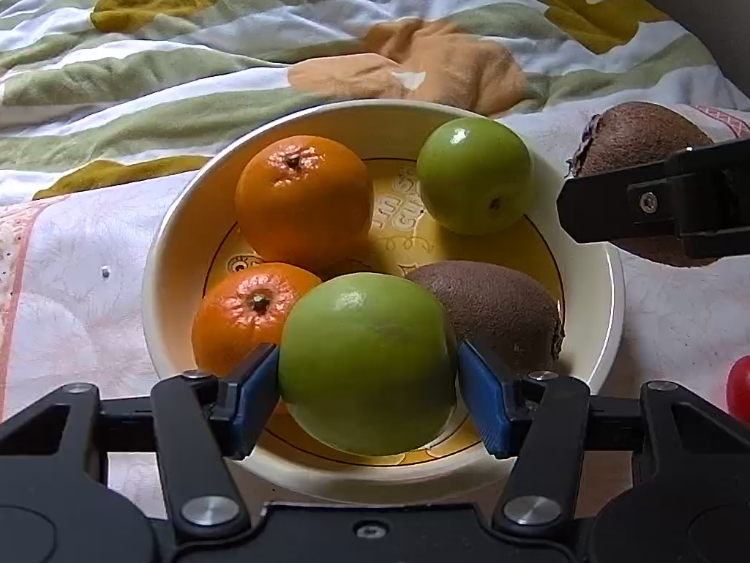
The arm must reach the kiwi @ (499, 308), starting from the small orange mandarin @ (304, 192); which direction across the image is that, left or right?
Right
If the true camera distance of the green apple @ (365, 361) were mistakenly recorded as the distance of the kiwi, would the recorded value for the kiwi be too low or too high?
Too low
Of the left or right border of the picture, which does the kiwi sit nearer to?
Right
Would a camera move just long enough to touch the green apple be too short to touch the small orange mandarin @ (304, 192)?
Yes
